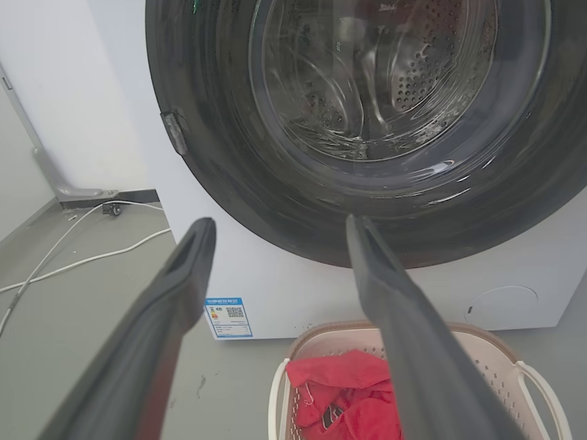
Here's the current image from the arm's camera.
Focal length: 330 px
distance camera to the spot at pixel (409, 155) - 0.441 metres.
distance camera to the spot at pixel (224, 133) - 0.363 metres.
distance camera to the spot at pixel (521, 59) - 0.341 metres.
distance camera to the spot at pixel (14, 47) - 0.889 metres.
distance camera to the spot at pixel (273, 82) - 0.376 metres.
distance camera to the spot at pixel (583, 41) - 0.286 metres.
